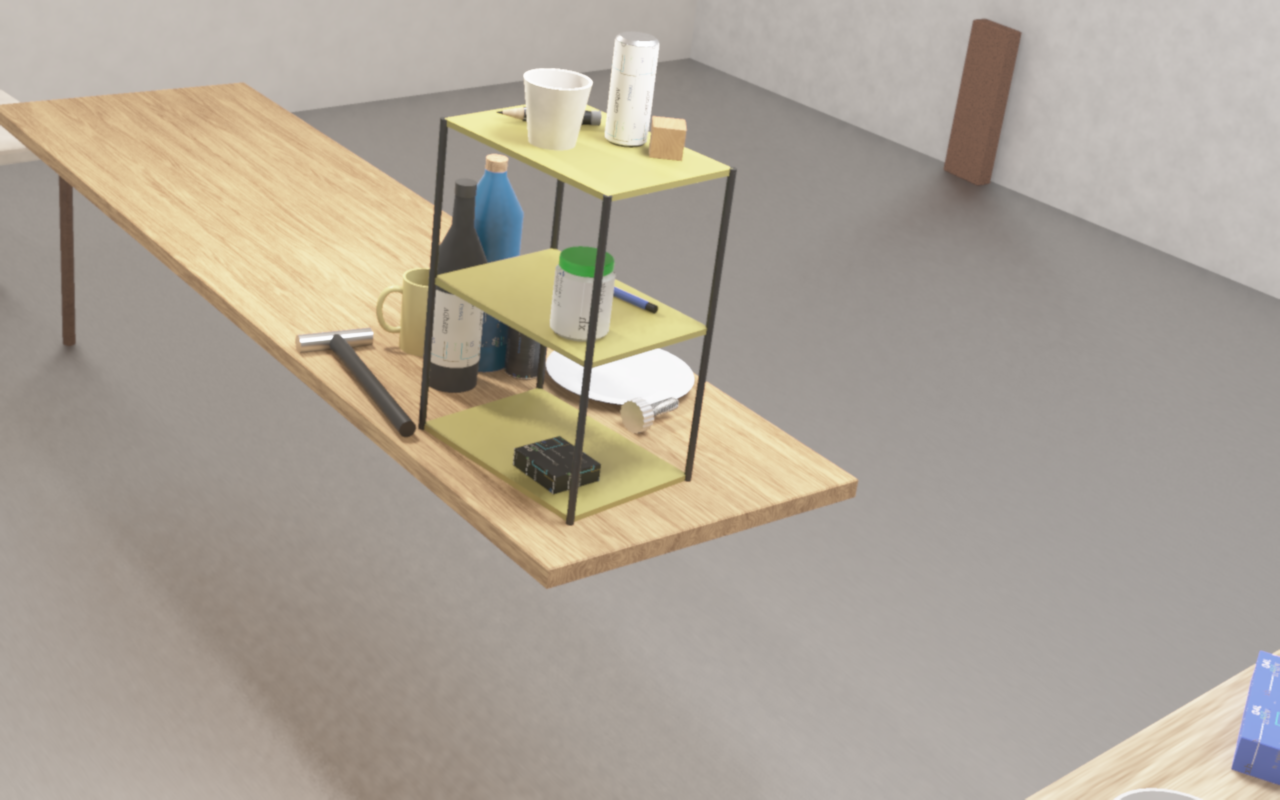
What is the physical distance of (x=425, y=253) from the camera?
304.7 centimetres

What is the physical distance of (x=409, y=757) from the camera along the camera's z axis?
9.300ft

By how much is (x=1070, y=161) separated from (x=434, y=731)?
3.299m

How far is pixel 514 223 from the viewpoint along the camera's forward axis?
8.472ft

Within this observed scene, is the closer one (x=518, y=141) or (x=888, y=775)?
(x=518, y=141)

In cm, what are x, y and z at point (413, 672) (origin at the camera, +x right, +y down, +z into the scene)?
(-37.3, 44.9, 303.6)

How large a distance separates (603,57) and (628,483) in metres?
4.125

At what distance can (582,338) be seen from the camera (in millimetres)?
2255

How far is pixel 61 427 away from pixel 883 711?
67.32 inches

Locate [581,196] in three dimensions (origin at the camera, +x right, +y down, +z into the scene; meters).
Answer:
(-0.164, -0.572, 5.177)

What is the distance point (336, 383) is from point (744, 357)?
1867 millimetres

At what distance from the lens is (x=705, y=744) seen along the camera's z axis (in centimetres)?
295.3

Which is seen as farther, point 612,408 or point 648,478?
point 612,408

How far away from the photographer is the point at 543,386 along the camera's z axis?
2.624 meters

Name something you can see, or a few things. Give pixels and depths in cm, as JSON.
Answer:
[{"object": "can", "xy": [631, 89], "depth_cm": 224.2}, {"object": "jar", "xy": [579, 293], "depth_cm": 222.9}]

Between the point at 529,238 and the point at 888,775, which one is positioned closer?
the point at 888,775

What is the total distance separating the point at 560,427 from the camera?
2521mm

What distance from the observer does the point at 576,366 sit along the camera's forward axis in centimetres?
270.7
